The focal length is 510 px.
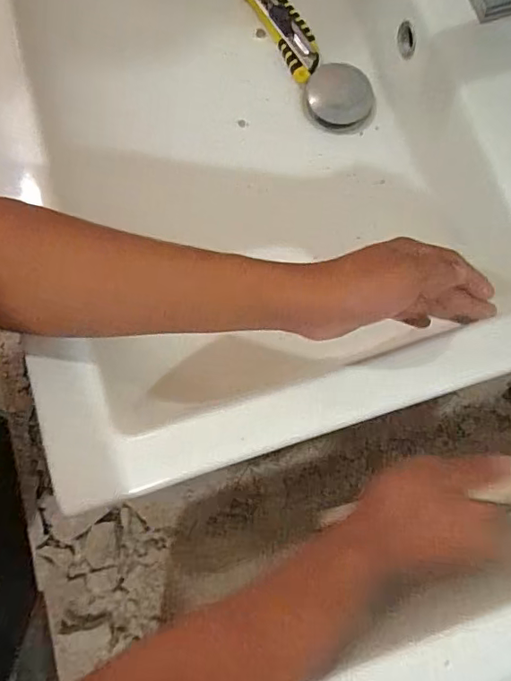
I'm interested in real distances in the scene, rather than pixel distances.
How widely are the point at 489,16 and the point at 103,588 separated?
57.1cm

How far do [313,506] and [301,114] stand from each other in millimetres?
370

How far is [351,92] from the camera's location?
0.475 meters

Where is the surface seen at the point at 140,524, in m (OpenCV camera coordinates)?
(-0.101, 0.157, 0.482)

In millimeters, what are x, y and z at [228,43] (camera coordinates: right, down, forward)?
(-28, -307, 491)

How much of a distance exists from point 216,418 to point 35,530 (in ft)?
0.817

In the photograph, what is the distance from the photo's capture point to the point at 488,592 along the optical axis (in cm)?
33.2

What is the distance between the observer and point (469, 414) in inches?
19.65

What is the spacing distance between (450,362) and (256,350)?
0.153 meters

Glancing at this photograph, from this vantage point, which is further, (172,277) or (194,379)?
(194,379)

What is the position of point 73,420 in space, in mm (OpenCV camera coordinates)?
(-115, 48, 339)

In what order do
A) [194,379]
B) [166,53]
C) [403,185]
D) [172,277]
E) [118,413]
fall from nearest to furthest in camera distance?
[172,277] → [118,413] → [194,379] → [403,185] → [166,53]

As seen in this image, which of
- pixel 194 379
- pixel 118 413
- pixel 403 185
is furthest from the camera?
pixel 403 185

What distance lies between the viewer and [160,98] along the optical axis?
46.5cm

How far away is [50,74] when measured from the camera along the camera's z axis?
1.368 feet

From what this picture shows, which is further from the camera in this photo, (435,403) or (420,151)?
(435,403)

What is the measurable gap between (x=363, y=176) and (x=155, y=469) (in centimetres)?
31.7

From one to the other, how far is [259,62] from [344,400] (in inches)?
13.99

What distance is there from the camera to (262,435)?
1.104 feet

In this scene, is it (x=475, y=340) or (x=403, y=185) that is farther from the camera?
(x=403, y=185)

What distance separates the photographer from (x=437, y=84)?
41.0 cm

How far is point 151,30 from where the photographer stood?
51.3cm

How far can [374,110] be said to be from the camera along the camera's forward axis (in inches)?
18.65
